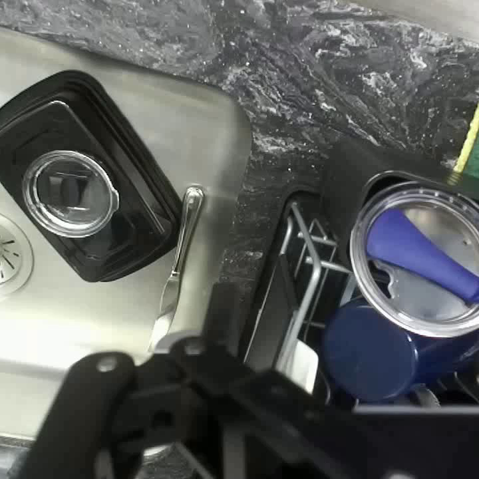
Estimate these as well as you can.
**Question:** Swinging the camera left or right would put the round lid closer to the centre of view. Which is it?
**Answer:** left

**Question:** If the round lid slid sideways at a constant speed, which way, right or left, would get it out of the photo sooner?
**Answer:** left

